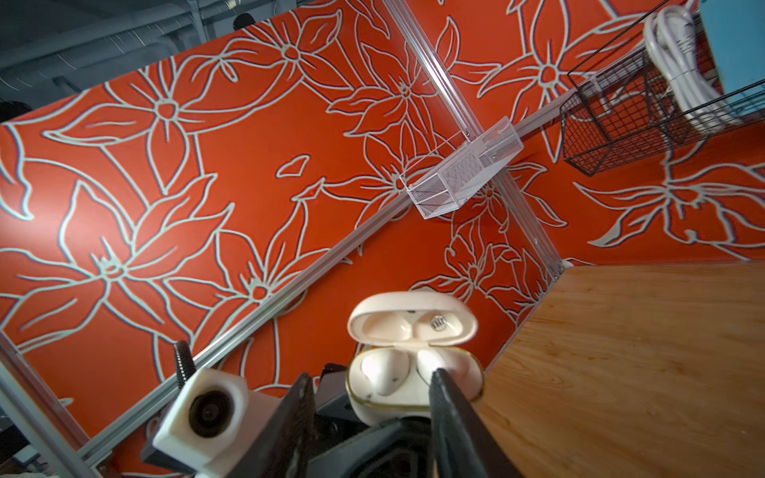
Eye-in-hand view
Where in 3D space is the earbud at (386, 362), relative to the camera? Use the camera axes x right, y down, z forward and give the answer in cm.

[0.5, 4.6, 10.0]

